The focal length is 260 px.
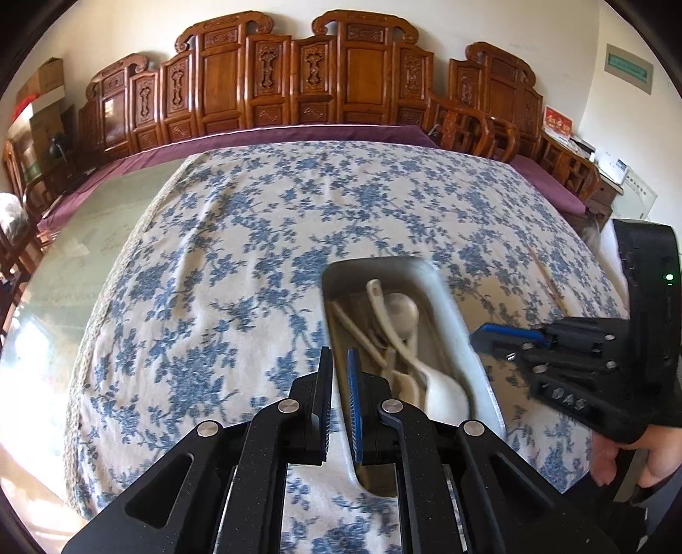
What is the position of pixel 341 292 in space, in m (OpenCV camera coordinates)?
(0.001, 0.002, 0.282)

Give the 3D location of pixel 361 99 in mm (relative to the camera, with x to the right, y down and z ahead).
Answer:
(102, -923, 1028)

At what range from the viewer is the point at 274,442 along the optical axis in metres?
0.063

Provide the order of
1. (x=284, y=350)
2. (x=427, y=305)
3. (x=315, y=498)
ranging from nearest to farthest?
1. (x=315, y=498)
2. (x=284, y=350)
3. (x=427, y=305)

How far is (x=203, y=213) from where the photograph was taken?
38.0 cm

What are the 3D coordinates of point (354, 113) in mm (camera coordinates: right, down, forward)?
(65, -861, 1070)

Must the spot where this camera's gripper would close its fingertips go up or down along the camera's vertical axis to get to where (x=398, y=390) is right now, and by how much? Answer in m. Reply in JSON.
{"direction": "down", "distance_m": 0.054}

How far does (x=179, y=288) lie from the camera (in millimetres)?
285

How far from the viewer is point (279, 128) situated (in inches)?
40.23

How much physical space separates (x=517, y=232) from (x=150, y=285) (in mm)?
620

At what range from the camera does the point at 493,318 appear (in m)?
0.286

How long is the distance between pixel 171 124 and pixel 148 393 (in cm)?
141.0

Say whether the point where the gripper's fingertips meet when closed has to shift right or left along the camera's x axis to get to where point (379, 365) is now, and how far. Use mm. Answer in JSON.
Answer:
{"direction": "right", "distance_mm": 36}

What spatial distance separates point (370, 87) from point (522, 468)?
1.400m

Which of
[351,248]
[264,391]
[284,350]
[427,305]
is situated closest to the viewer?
[264,391]

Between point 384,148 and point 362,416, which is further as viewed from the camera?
point 384,148

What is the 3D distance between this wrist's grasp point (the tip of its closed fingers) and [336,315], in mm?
141

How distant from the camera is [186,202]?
16.23 inches

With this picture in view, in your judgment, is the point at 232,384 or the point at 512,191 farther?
the point at 512,191

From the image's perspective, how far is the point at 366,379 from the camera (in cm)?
9.7

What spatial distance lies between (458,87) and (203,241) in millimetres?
1454

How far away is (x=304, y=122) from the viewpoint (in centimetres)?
108.0

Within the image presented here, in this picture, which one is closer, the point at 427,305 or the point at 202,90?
the point at 427,305

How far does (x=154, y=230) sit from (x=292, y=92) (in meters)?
1.044

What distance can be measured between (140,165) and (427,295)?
1.299 m

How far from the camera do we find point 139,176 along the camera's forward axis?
0.513 metres

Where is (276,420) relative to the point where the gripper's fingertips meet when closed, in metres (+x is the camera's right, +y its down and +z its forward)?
(-0.020, 0.006, -0.058)
